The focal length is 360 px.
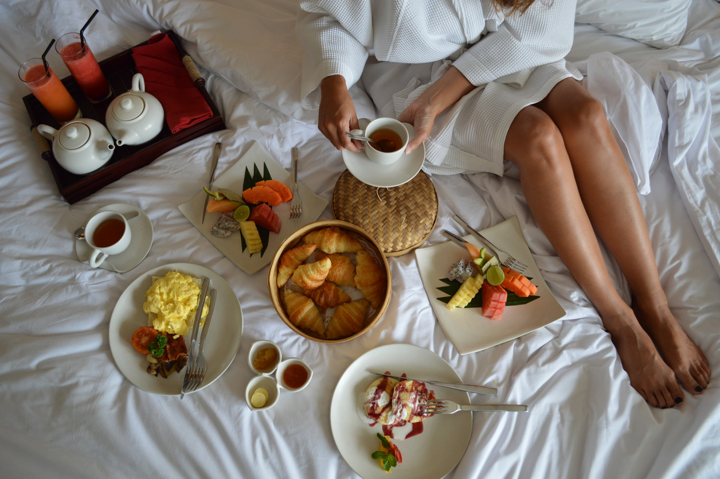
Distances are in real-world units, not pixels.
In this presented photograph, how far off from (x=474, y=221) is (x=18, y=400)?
1.37 metres

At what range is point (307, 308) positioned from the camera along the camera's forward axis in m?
1.01

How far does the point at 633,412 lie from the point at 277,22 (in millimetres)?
1730

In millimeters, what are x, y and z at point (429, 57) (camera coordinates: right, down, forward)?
(227, -598, 1187)

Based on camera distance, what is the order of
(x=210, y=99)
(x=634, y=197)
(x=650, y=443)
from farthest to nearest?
1. (x=210, y=99)
2. (x=634, y=197)
3. (x=650, y=443)

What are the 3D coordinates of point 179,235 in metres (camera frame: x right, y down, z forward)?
(-0.57, -0.01, 1.14)

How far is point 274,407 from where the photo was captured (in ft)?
3.12

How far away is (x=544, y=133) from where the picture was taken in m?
1.06

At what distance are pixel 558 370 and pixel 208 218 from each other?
1.13 meters

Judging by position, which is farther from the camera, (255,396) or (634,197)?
(634,197)

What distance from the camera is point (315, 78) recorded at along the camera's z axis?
1.16 metres

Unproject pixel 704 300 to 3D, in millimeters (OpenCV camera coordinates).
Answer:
(1003, 178, 1052)

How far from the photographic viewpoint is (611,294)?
107 cm

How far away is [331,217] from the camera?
1.23 metres

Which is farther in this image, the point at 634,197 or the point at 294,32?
the point at 294,32

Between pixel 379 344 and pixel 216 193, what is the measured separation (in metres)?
0.68

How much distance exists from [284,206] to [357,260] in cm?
32

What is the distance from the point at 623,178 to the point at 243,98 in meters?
1.32

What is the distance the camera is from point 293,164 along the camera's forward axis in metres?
1.25

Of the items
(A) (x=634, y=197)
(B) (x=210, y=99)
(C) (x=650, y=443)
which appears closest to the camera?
(C) (x=650, y=443)

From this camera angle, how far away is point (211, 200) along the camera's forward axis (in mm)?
1157

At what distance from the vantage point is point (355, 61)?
120cm
